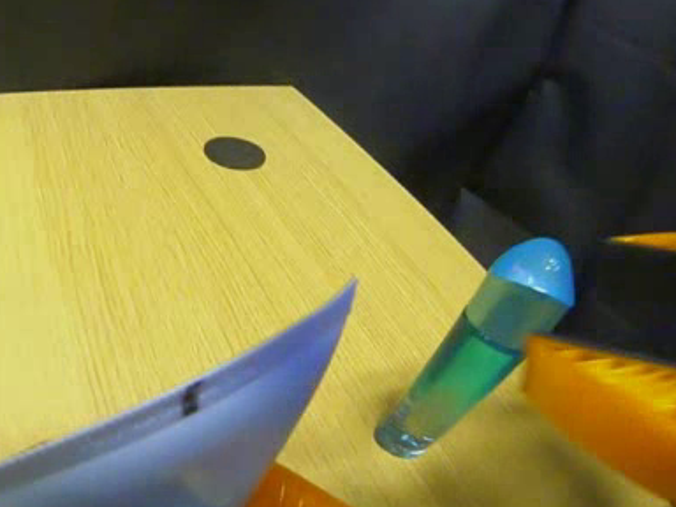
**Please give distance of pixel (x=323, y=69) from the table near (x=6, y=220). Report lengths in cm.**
39.2 centimetres or so.

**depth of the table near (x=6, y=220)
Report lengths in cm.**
It's about 30.6 centimetres away.

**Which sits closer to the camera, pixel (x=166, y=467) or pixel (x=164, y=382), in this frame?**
Should be pixel (x=166, y=467).

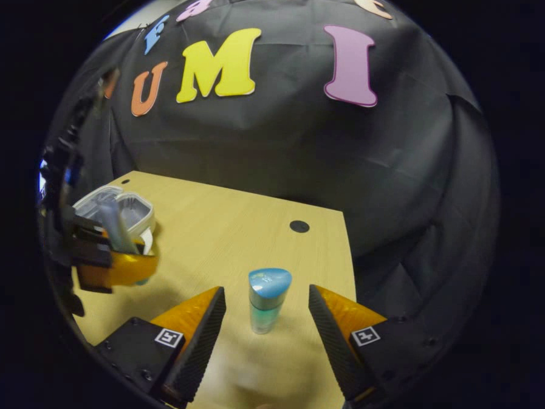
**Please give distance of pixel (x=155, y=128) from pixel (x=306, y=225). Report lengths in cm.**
76.4 centimetres or so.

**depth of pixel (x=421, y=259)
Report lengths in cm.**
It's about 63.5 centimetres away.

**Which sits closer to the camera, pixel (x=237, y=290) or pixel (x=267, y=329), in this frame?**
Should be pixel (x=267, y=329).

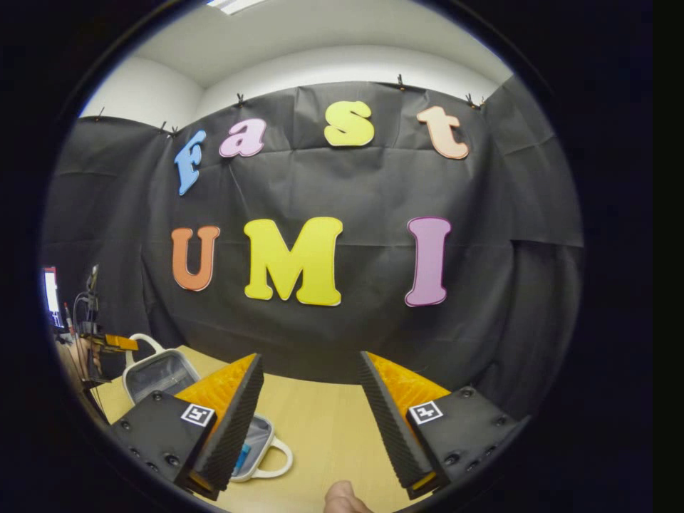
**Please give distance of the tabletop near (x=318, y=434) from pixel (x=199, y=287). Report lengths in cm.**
78.5 centimetres or so.

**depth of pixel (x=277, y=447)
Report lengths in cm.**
It's about 38.1 centimetres away.

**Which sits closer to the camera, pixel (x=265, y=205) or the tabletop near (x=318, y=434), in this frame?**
Should be the tabletop near (x=318, y=434).

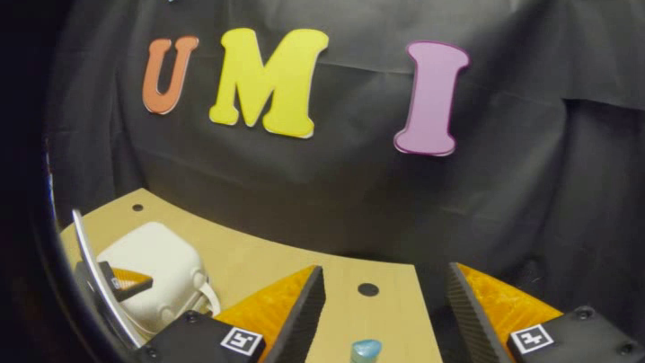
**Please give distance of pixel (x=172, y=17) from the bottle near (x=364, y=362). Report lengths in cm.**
115.6 centimetres or so.

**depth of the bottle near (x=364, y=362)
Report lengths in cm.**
It's about 32.5 centimetres away.

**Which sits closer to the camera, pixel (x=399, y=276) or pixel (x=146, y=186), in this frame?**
Should be pixel (x=399, y=276).

